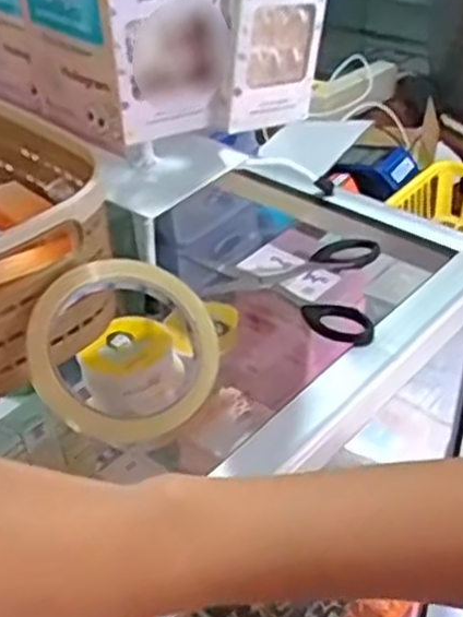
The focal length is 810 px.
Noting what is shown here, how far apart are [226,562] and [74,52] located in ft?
1.038

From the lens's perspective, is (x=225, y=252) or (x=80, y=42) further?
(x=225, y=252)

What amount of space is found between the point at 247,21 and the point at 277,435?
23.6 cm

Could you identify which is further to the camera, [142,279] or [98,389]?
[98,389]

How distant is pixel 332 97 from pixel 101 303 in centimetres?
86.7

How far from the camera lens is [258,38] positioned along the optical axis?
49.8cm

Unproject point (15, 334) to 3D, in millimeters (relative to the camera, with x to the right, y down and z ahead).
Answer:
(-114, 15, 440)

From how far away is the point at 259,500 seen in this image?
29.3 centimetres

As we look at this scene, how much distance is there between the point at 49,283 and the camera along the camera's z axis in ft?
1.450

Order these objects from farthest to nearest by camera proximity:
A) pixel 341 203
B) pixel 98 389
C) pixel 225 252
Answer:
pixel 225 252
pixel 98 389
pixel 341 203

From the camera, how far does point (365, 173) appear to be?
3.427 ft

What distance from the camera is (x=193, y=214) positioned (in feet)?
2.652

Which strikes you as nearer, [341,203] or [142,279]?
[142,279]

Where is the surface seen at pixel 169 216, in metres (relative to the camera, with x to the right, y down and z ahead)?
(-0.059, -0.088, 0.809)

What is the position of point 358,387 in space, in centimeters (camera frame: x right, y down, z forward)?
(7.5, 4.6, 46.7)

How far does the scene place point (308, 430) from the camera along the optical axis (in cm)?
44.0

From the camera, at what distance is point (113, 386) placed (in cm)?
70.5

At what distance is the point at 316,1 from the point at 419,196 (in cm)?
54.9

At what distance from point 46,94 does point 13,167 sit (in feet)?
0.201

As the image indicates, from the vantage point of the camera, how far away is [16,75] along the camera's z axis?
1.759 feet

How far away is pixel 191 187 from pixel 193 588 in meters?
0.363

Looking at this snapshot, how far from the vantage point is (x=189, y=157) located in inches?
23.91

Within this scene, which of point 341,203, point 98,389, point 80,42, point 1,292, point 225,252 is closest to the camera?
point 1,292
